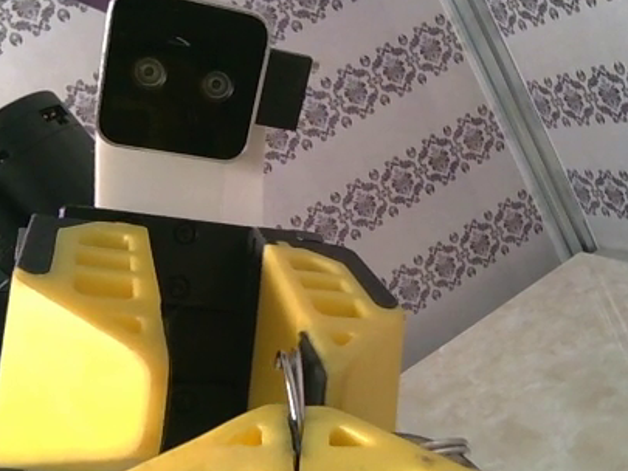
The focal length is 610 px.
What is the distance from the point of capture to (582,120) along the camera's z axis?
745mm

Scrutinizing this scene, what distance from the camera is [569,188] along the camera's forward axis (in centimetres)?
84.2

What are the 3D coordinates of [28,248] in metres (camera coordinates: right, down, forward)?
(-0.057, 0.003, 0.119)

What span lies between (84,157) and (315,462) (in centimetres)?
19.6

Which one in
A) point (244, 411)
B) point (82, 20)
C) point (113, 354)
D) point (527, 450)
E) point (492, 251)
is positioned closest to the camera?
point (113, 354)

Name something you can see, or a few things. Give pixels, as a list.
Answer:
- keyring (296, 386)

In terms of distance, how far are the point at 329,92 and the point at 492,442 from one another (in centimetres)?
44.7

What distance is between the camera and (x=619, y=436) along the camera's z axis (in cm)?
52.2

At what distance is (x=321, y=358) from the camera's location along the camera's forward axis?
10.4 cm

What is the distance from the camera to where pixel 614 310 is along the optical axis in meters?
0.683

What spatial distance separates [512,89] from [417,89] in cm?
12.8

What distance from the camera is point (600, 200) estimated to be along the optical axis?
80.2 cm

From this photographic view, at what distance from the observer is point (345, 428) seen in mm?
84

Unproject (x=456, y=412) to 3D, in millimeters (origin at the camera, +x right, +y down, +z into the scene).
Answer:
(151, 188, 659)

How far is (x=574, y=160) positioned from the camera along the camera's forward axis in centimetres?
80.4

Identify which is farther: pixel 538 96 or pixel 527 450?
pixel 538 96

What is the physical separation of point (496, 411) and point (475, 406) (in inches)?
1.15

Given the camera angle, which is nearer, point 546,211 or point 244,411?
point 244,411
